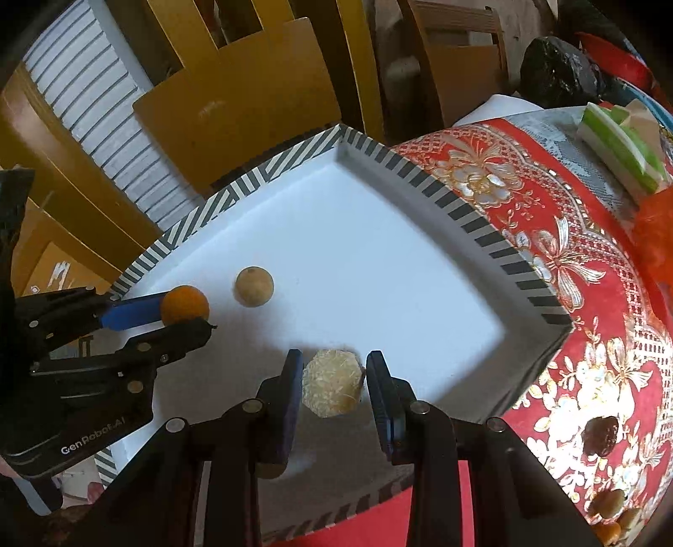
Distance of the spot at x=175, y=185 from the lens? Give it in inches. 20.0 in.
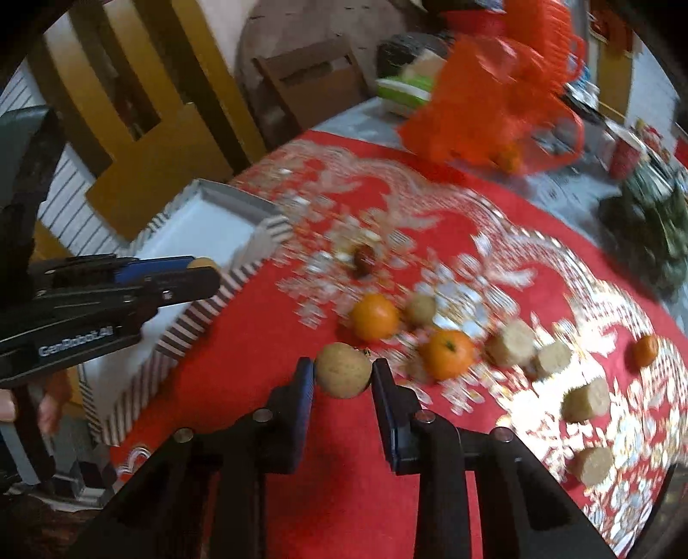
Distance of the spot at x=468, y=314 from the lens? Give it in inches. 7.4 in.
